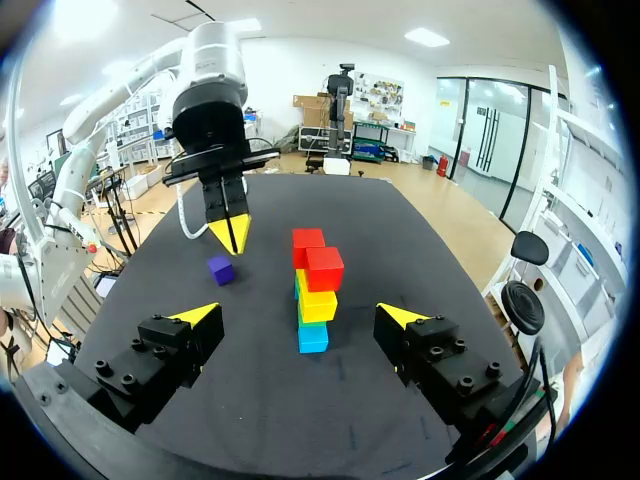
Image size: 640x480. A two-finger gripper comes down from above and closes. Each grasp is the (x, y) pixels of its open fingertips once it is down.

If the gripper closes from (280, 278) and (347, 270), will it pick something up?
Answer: Yes

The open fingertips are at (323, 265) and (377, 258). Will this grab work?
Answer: No

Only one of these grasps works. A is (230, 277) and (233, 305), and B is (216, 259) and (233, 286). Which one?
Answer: B

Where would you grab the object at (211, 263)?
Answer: [[206, 280], [236, 267]]

